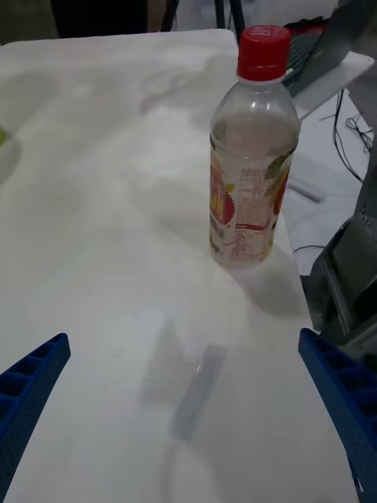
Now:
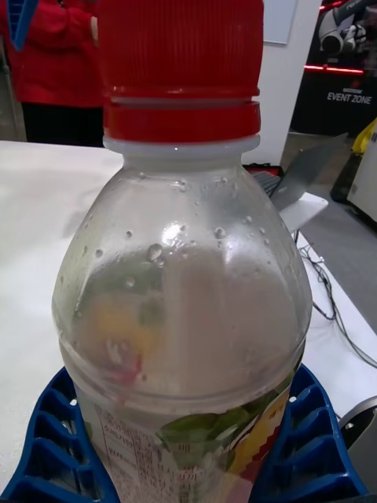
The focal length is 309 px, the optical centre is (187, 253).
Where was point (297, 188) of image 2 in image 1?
[339, 47]
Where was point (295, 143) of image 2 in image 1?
out of view
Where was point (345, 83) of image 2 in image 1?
out of view
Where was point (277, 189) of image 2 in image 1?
[312, 54]
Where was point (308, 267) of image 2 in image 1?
[354, 138]
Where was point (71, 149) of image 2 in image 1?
[122, 36]
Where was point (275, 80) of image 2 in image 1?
out of view
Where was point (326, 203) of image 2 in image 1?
[372, 61]
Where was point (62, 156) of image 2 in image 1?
[117, 45]
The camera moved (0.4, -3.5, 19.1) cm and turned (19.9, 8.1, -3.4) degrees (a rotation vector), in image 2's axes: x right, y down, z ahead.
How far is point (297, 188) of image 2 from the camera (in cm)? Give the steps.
Match in image 1: (339, 47)
Lens distortion: small
Corrected for the turn = (339, 47) rotated by (-19.9, -8.1, 3.4) degrees = (278, 190)
Shift in x = 278 - 297 = -19 px
Pixels from centre = 278 - 187 = 91 px
Depth = (focal length · move right - pixels from centre · move ahead) / shift = (309 · 0.4 - 91 · 19.1) / (-19) = (123.6 - 1738.1) / (-19) = -1614.5 / (-19) = 85.0 cm
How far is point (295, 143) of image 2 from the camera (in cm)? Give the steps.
Match in image 1: out of view, so can't triangulate
Depth by eye ≈ 340.2 cm
